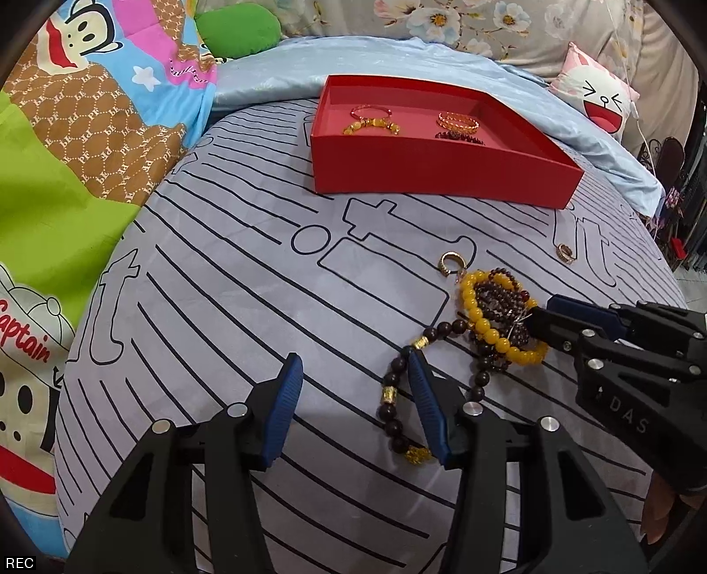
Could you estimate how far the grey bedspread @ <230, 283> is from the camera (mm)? ~151 mm.
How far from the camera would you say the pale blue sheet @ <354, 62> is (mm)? ~417 mm.
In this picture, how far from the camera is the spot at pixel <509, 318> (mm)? ~128 mm.
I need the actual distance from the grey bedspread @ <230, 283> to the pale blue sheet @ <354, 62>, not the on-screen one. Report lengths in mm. ~535 mm.
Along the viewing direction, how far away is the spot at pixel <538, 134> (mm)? ~215 mm.
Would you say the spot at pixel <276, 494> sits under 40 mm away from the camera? No.
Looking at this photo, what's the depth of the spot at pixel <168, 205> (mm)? ~194 mm.
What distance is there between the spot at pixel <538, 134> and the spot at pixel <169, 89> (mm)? ~535 mm.
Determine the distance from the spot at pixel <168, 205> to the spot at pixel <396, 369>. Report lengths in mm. ~228 mm.
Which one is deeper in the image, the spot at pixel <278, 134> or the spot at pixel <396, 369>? The spot at pixel <278, 134>.
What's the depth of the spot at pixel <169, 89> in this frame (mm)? ~277 mm.
